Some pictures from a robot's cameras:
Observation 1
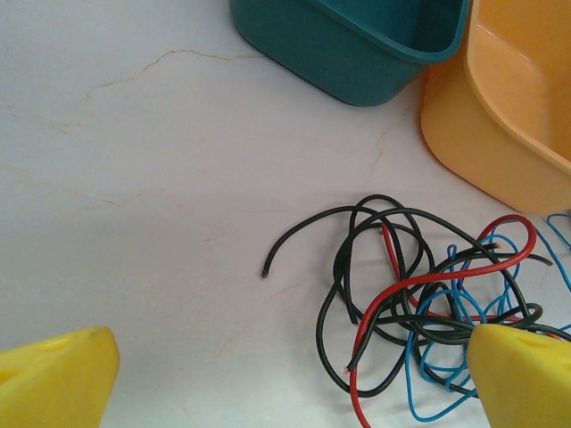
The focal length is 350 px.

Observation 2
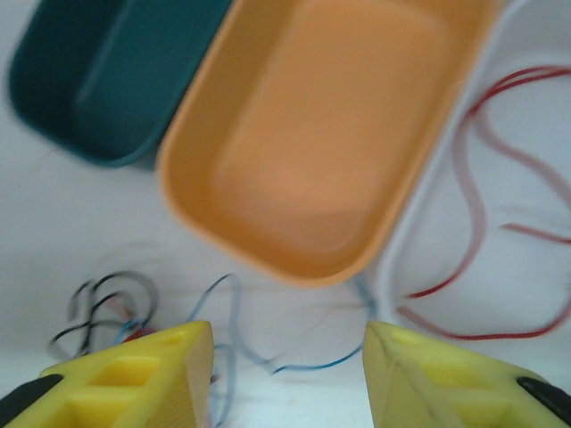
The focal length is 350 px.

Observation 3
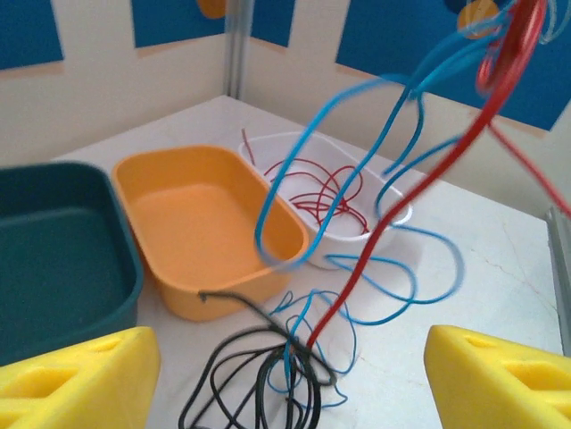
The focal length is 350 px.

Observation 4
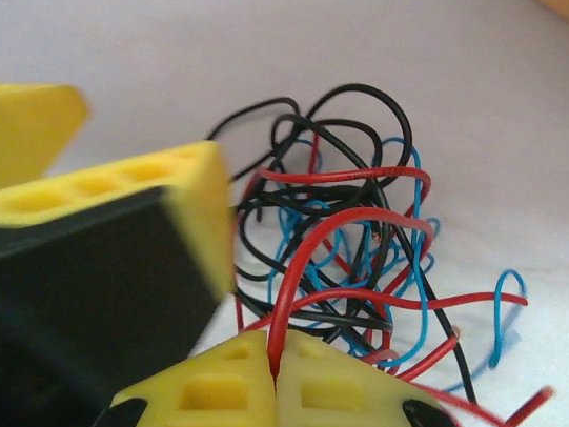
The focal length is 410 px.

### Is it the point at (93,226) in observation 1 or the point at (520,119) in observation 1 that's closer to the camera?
The point at (93,226) in observation 1

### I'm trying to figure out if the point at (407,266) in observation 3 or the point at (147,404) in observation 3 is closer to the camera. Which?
The point at (147,404) in observation 3

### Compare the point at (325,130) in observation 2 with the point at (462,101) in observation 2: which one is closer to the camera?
The point at (462,101) in observation 2

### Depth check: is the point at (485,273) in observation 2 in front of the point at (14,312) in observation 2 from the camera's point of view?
Yes

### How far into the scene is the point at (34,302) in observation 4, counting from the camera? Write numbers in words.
Six centimetres

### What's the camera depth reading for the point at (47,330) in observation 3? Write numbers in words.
Thirty-one centimetres

